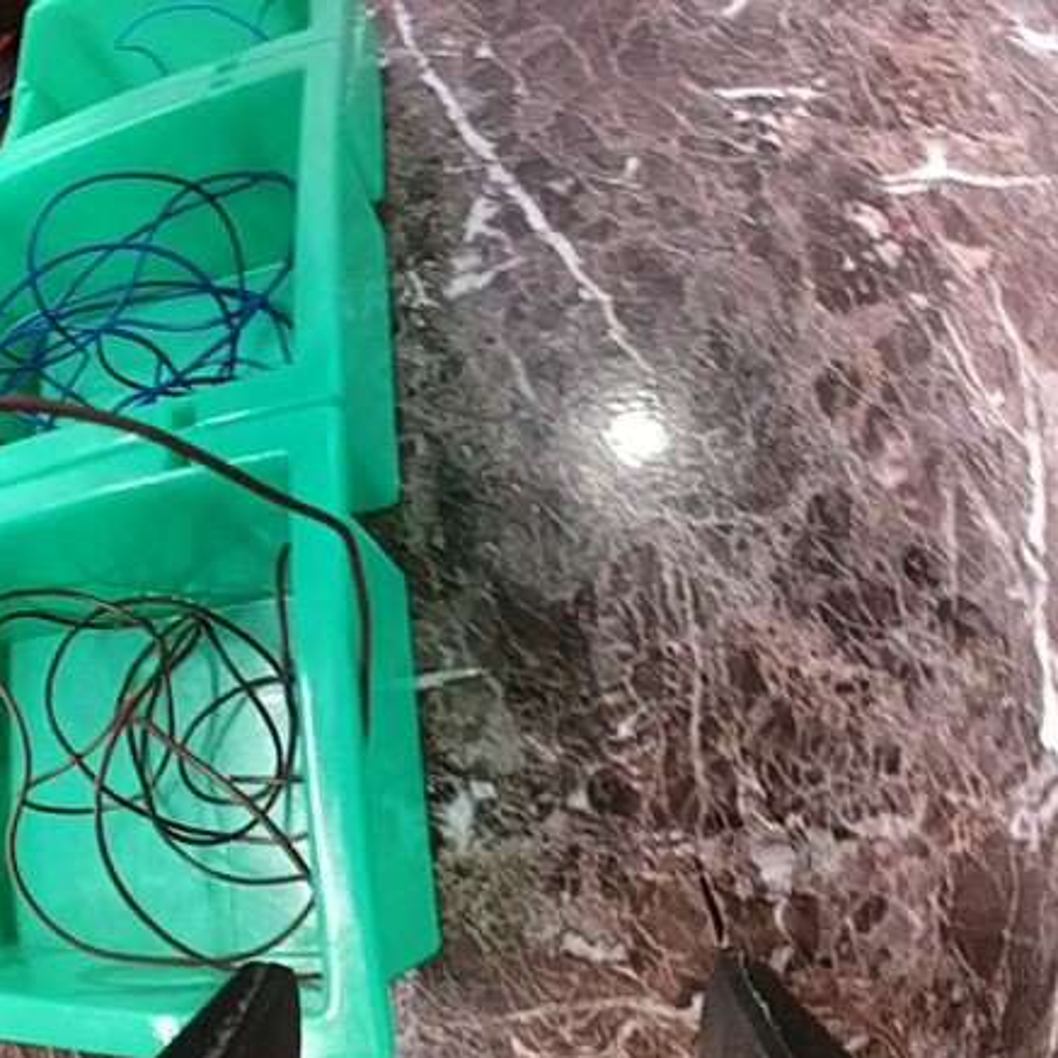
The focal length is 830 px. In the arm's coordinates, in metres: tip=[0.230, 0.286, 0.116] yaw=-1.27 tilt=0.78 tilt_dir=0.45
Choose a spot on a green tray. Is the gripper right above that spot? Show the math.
Green tray: at (129, 521)
Where the gripper would land: (566, 928)
Error right in the picture ≈ -0.088 m
Error up in the picture ≈ 0.087 m
Picture right, in the arm's axes = (cos(yaw), sin(yaw)) = (cos(-1.27), sin(-1.27)) = (0.296, -0.955)
Picture up, in the arm's axes = (-sin(yaw), cos(yaw)) = (0.955, 0.296)
Move = error right * picture right + error up * picture up = -0.088 * (0.296, -0.955) + 0.087 * (0.955, 0.296) = (0.057, 0.110) m
Target = tip + move = (0.230, 0.286) + (0.057, 0.110) = (0.287, 0.396) m
Length of the move = sqrt(0.057^2 + 0.110^2) = 0.124 m
Lined up (within 0.02 m)? 0.124 >= 0.02, so no
